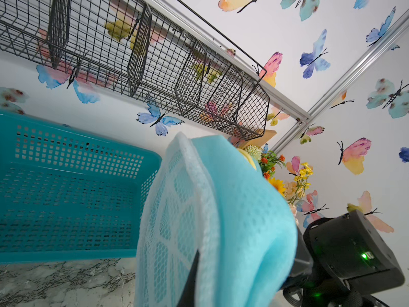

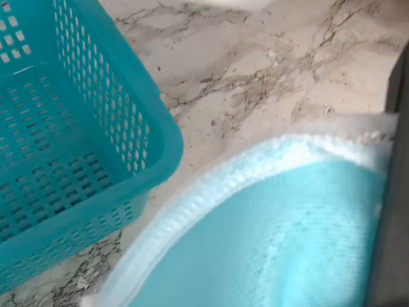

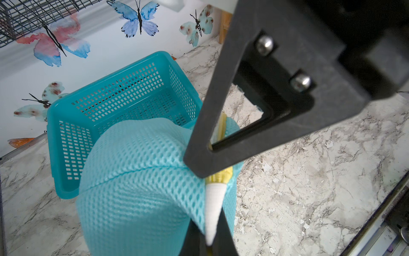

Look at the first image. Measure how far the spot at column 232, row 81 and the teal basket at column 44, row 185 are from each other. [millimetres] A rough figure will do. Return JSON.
{"estimate_mm": 530}
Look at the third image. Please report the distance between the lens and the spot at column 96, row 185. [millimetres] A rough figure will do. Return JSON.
{"estimate_mm": 87}
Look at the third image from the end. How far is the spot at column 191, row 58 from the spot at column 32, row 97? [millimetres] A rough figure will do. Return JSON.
{"estimate_mm": 375}
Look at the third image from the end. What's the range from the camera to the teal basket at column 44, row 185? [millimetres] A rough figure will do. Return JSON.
{"estimate_mm": 398}
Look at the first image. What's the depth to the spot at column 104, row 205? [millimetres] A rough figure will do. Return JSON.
{"estimate_mm": 436}
